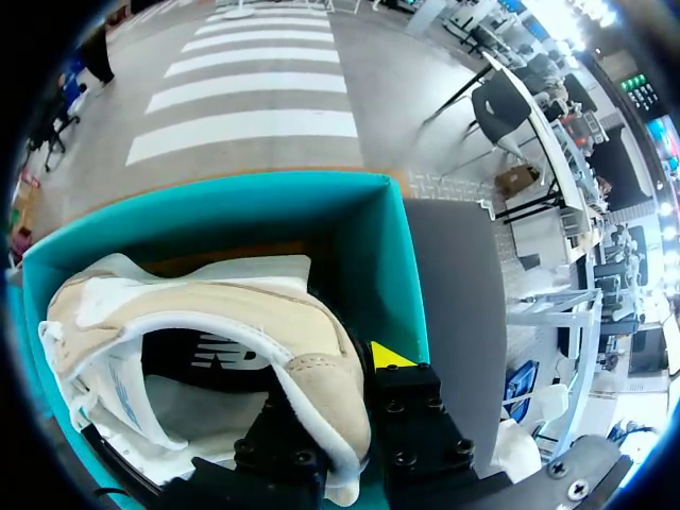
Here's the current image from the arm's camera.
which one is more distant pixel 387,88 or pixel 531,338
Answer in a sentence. I'd go with pixel 531,338.
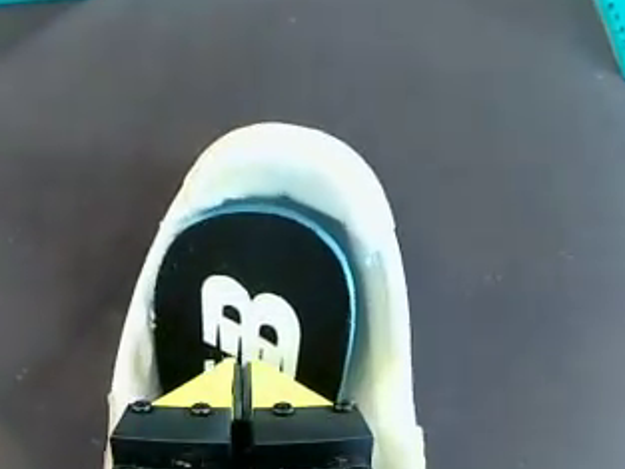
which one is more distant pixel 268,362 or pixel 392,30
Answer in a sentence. I'd go with pixel 392,30.
